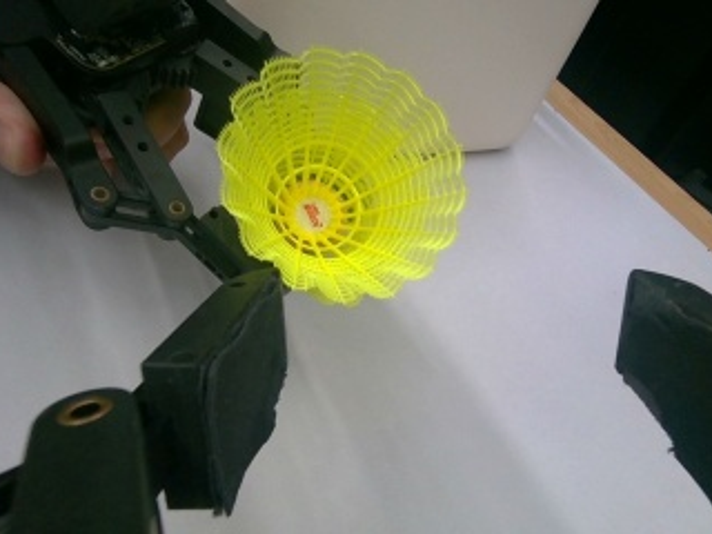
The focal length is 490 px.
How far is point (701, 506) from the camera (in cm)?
24.1
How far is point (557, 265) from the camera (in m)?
0.331
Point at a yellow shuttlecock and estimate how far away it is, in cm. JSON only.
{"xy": [341, 156], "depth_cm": 16.5}
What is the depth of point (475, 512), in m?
0.207
